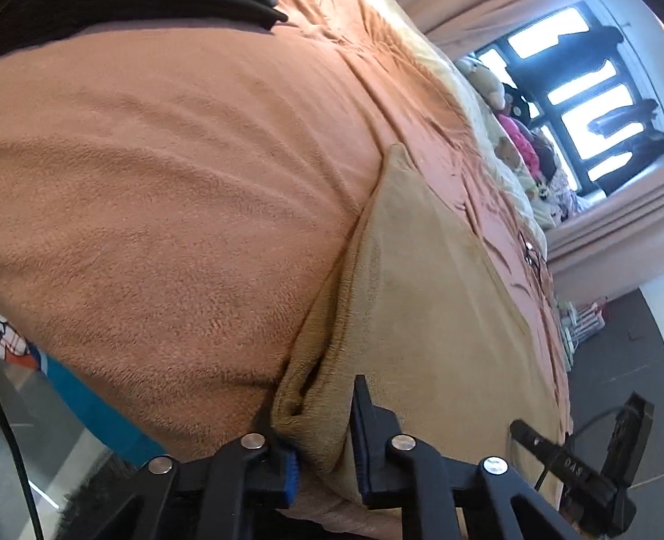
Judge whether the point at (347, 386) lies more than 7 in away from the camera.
nope
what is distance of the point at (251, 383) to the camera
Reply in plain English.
The image puts the point at (251, 383) at a depth of 4.0 in.
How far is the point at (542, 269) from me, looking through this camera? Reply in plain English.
Seen from the camera, the point at (542, 269) lies at a depth of 37.2 in.
